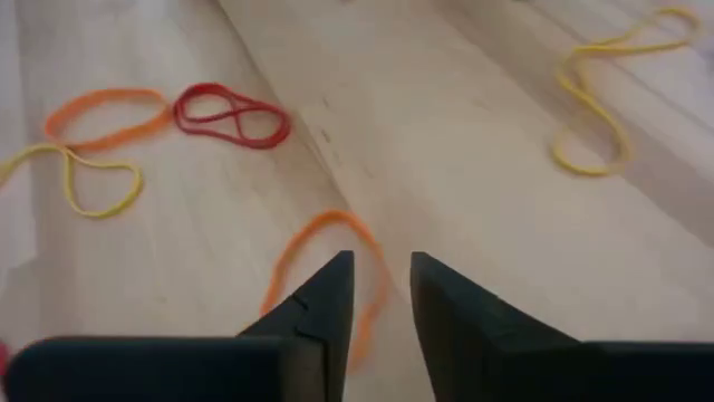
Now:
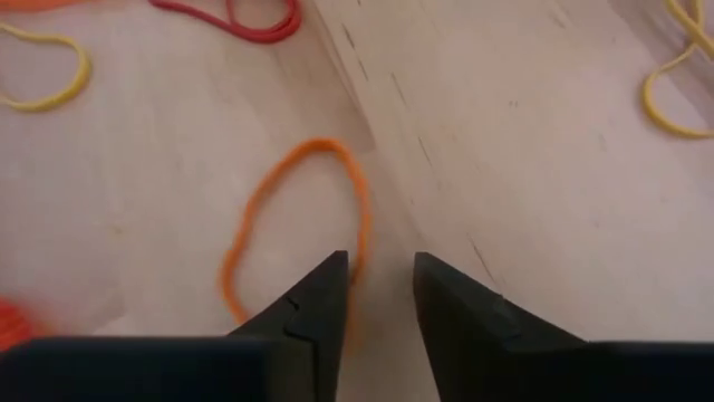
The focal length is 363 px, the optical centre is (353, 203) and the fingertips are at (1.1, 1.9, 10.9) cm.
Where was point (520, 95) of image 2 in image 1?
[461, 163]
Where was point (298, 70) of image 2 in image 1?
[291, 167]
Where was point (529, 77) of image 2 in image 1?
[465, 148]
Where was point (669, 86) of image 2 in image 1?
[572, 139]
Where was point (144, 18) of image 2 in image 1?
[179, 142]
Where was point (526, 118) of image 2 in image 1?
[467, 179]
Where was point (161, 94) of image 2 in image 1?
[193, 194]
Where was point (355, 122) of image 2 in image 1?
[339, 201]
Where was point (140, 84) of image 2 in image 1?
[177, 189]
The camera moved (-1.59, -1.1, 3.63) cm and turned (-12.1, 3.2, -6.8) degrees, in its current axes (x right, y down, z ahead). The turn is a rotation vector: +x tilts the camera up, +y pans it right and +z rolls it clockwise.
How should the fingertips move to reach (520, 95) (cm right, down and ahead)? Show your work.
In image 1: (461, 163)
Lens distortion: small
Without the rotation = (461, 163) rotated by (12.1, -3.2, 6.8) degrees = (452, 96)
Disparity in x = 452 − 520 = -68 px
Pixels from centre = 452 − 353 = 99 px
Depth = (focal length × move right − pixels from centre × move ahead) ÷ disparity = (363 × (-1.59) − 99 × 3.63) ÷ (-68) = (-577.17 − 359.37) ÷ (-68) = -936.54 ÷ (-68) = 13.8 cm
Right of the camera = (x − centre x) × depth ÷ focal length = (520 − 353) × 13.8 ÷ 363 = 6.3 cm
Down from the camera = (y − centre y) × depth ÷ focal length = (95 − 203) × 13.8 ÷ 363 = -4.1 cm
Offset = (right, down, depth) − fingertips = (6.3, -4.1, 13.8) − (1.1, 1.9, 10.9) = (5.2, -6.0, 2.9) cm
Between the fingers? no
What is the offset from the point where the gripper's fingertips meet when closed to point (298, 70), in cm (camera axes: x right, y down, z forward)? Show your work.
In image 1: (291, 167)
Lens distortion: small
Without the rotation = (291, 167) rotated by (12.1, -3.2, 6.8) degrees = (276, 77)
Disparity in x = 276 − 298 = -22 px
Pixels from centre = 276 − 353 = -77 px
Depth = (focal length × move right − pixels from centre × move ahead) ÷ disparity = (363 × (-1.59) − (-77) × 3.63) ÷ (-22) = (-577.17 − (-279.51)) ÷ (-22) = -297.66 ÷ (-22) = 13.5 cm
Right of the camera = (x − centre x) × depth ÷ focal length = (298 − 353) × 13.5 ÷ 363 = -2.0 cm
Down from the camera = (y − centre y) × depth ÷ focal length = (70 − 203) × 13.5 ÷ 363 = -4.9 cm
Offset = (right, down, depth) − fingertips = (-2.0, -4.9, 13.5) − (1.1, 1.9, 10.9) = (-3.1, -6.8, 2.6) cm
Between the fingers? no
